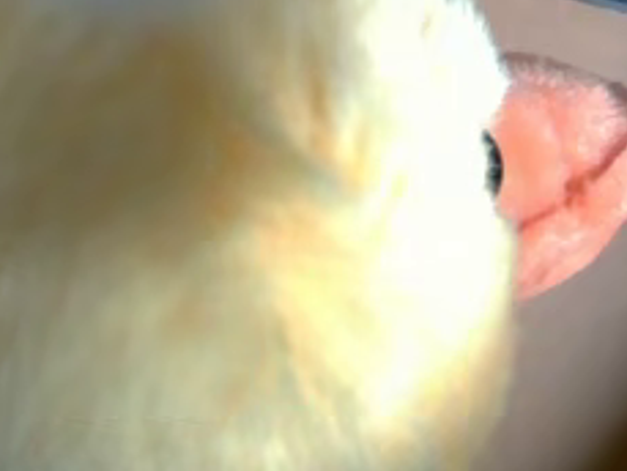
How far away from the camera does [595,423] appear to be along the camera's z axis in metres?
0.20

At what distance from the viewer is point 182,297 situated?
52 mm

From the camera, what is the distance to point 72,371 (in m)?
0.05

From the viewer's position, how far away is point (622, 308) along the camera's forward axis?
0.20 metres

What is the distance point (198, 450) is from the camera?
5.3 cm

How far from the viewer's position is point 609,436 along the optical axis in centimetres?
20.4

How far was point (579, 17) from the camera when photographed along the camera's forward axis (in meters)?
0.18

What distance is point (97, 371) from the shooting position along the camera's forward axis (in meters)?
0.05
